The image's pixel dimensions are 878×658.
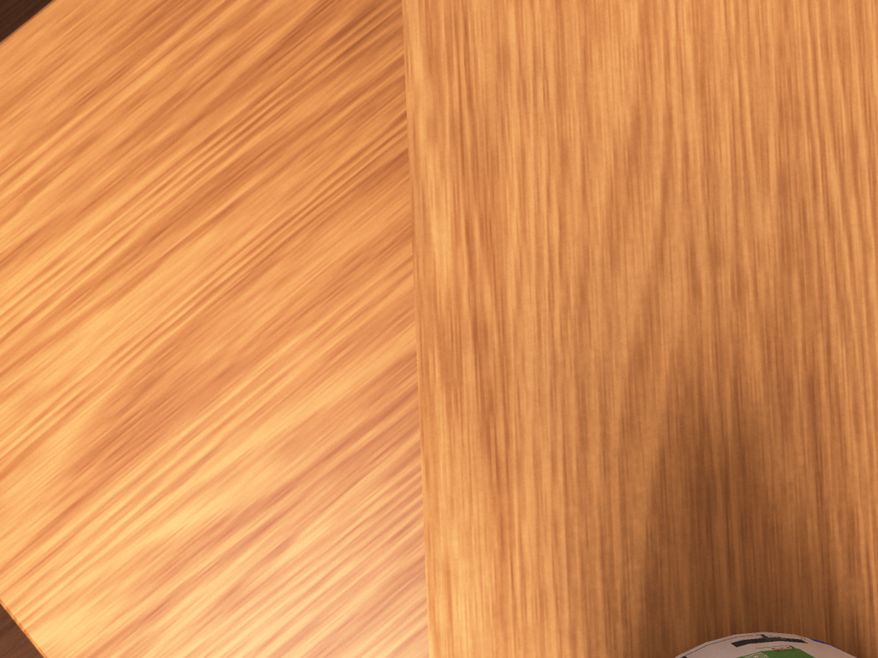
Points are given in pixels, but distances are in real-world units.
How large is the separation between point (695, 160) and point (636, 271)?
2.8 cm

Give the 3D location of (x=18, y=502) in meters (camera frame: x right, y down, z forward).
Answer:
(-0.226, 0.093, 1.019)

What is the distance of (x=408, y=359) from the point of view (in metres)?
1.023

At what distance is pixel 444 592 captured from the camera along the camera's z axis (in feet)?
1.334

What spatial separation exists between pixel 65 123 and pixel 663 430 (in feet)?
2.247

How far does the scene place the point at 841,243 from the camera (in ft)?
1.349

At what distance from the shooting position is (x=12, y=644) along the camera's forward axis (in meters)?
1.726

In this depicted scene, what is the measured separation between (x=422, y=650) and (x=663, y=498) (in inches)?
24.54

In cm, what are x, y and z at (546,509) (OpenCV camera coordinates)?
(2.3, 3.9, 40.8)

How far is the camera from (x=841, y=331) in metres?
0.410

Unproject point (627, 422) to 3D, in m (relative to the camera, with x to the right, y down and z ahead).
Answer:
(0.041, 0.020, 0.409)

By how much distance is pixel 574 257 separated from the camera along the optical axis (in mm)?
411

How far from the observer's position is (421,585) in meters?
1.016

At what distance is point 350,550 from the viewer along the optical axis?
101.7 centimetres

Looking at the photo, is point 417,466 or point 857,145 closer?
point 857,145

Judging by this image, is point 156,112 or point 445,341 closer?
point 445,341

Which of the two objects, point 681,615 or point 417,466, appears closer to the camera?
point 681,615

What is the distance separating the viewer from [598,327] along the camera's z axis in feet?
1.345

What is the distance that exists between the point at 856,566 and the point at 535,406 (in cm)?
7.7

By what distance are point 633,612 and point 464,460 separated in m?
0.049
